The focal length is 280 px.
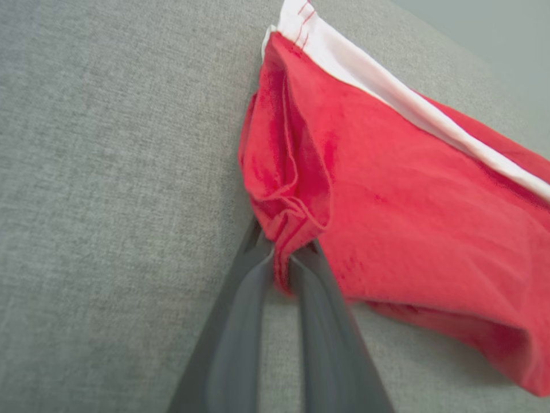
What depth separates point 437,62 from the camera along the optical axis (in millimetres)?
253

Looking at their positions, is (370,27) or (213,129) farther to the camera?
(370,27)

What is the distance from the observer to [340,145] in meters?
0.136

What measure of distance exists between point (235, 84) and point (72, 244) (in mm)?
100

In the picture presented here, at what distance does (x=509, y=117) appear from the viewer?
0.273 metres

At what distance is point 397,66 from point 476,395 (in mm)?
217

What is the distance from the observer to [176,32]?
5.40 inches

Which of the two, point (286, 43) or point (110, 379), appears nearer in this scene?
point (110, 379)

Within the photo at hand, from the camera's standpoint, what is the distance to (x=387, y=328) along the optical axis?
0.419 ft

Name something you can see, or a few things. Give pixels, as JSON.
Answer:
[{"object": "garment", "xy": [421, 217]}]

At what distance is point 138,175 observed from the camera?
0.106 m

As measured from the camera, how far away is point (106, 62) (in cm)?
11.6

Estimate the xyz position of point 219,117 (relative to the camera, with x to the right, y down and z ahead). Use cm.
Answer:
(-2.6, -4.2, 12.9)

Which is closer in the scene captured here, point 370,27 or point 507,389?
point 507,389

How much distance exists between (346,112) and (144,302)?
0.419ft

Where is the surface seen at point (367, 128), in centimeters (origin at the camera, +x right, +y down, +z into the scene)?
(4.9, -4.2, 14.8)

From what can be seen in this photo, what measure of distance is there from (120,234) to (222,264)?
3.8 centimetres

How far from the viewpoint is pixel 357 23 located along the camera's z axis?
217 mm
